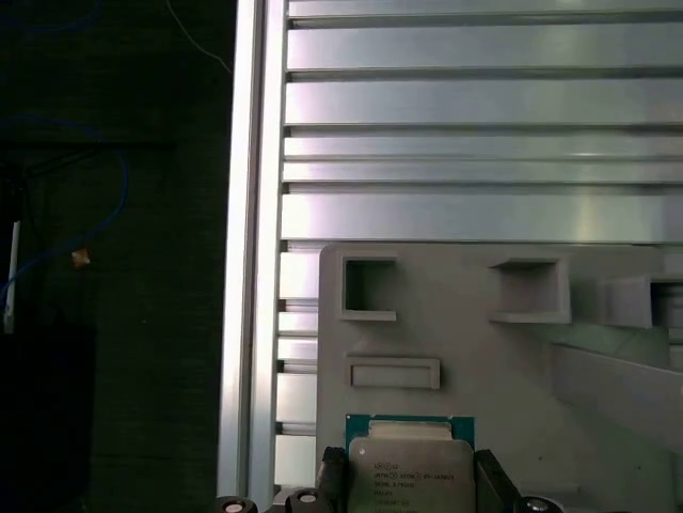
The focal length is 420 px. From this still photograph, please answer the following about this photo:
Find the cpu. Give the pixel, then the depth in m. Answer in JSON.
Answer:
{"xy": [410, 463], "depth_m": 0.125}

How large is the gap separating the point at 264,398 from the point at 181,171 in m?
0.96

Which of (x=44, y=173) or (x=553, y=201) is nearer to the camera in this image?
(x=553, y=201)

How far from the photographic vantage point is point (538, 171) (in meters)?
0.27

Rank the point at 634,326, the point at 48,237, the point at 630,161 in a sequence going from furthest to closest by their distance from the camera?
the point at 48,237
the point at 630,161
the point at 634,326

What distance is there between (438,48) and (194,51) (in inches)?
41.92

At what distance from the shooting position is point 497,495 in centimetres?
10.7

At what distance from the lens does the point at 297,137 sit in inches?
11.38

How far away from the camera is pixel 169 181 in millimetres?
1102

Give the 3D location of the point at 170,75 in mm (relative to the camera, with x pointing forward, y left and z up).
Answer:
(1136, 466, 505)

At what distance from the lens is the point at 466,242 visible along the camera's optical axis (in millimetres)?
274

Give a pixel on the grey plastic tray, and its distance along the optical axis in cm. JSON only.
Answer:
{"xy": [448, 342], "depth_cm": 26.2}

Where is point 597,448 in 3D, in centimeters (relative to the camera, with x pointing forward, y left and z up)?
(25.3, -15.4, -11.3)

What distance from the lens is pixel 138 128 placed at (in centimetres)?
112.4

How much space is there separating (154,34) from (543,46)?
119.4 centimetres

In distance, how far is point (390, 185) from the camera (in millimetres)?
281

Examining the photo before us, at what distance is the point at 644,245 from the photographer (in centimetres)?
26.9

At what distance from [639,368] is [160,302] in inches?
42.41
